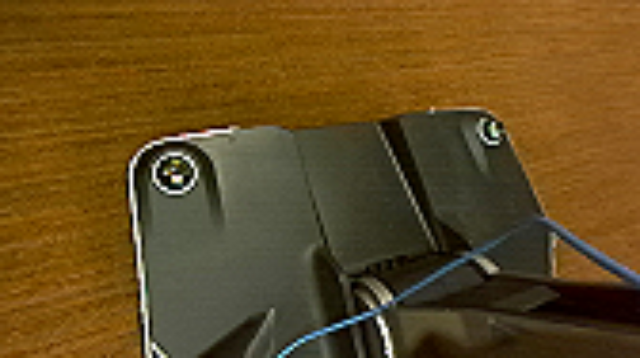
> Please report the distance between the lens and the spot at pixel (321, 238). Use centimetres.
47.3 centimetres
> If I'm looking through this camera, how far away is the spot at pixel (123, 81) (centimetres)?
72.7 centimetres
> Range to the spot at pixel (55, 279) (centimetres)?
60.5 centimetres
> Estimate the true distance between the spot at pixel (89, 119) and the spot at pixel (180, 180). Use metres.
0.386 metres
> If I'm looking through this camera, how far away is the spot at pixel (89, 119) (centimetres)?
68.2 centimetres
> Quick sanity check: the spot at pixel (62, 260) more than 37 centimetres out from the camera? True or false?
True
